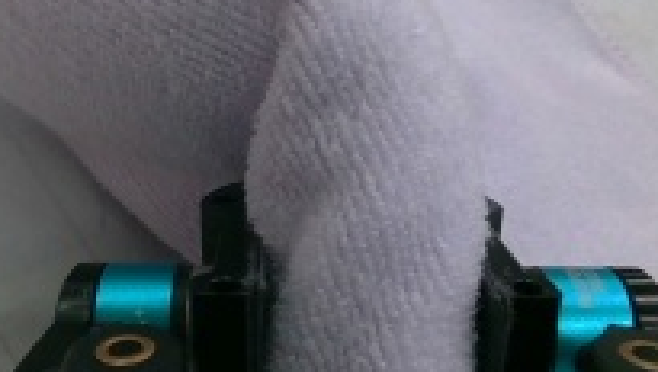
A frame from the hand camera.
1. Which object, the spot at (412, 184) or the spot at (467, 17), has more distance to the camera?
spot at (467, 17)
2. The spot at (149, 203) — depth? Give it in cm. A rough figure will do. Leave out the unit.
10
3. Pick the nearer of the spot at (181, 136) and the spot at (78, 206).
spot at (181, 136)
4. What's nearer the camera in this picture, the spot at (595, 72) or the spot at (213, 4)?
spot at (213, 4)
